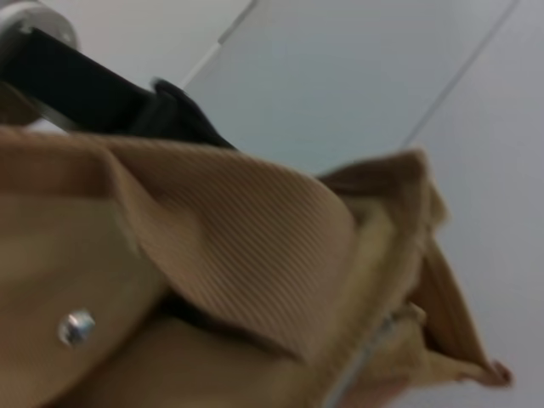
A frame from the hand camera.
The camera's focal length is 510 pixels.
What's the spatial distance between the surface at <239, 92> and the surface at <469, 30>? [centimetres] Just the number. 33.0
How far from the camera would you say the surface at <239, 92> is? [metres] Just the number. 0.780
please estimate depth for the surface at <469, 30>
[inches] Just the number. 26.6
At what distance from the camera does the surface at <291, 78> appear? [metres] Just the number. 0.754
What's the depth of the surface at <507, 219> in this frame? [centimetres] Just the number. 56.4
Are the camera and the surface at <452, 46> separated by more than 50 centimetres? yes
